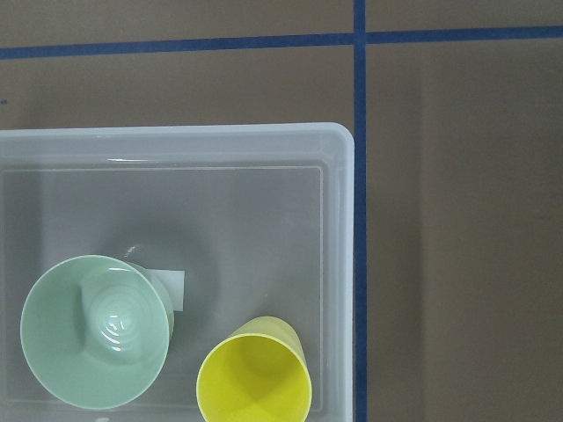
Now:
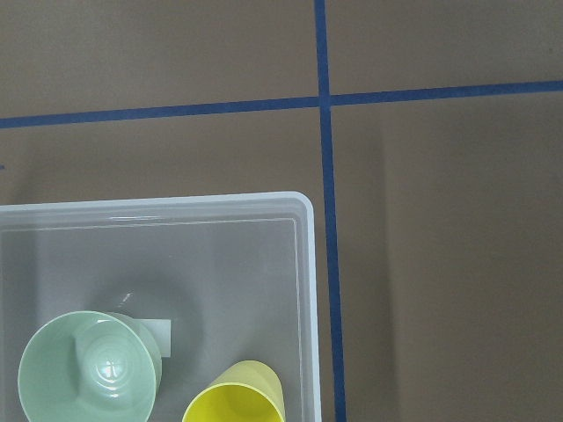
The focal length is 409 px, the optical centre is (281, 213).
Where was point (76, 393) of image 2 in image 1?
[81, 345]
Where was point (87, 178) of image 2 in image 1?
[96, 116]
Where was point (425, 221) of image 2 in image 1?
[463, 174]
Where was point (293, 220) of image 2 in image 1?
[319, 168]
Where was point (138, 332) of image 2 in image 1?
[151, 281]
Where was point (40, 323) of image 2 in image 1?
[43, 271]
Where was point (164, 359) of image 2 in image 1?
[176, 312]
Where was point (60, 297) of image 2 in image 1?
[65, 244]
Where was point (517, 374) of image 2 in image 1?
[553, 341]
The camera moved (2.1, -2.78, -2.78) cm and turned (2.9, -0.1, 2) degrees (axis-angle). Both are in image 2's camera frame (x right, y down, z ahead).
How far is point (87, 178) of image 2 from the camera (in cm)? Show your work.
Same point in image 1: (96, 116)
Lens distortion: small
Without the rotation = (96, 116) rotated by (-2.9, 0.1, -2) degrees = (96, 144)
Shift in y = 144 - 178 = -34 px
Pixels from centre = 144 - 213 = -69 px
Depth = (focal length * move down - pixels from centre * move ahead) / shift = (409 * (-2.78) - (-69) * (-2.78)) / (-34) = (-1137.02 - 191.82) / (-34) = -1328.84 / (-34) = 39.1 cm
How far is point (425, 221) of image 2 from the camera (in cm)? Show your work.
Same point in image 1: (463, 174)
Lens distortion: small
Without the rotation = (463, 174) rotated by (-2.9, 0.1, -2) degrees = (462, 188)
Shift in x = 462 - 425 = 37 px
Pixels from centre = 462 - 281 = 181 px
Depth = (focal length * move right - pixels from centre * move ahead) / shift = (409 * 2.1 - 181 * (-2.78)) / 37 = (858.9 - (-503.18)) / 37 = 1362.08 / 37 = 36.8 cm
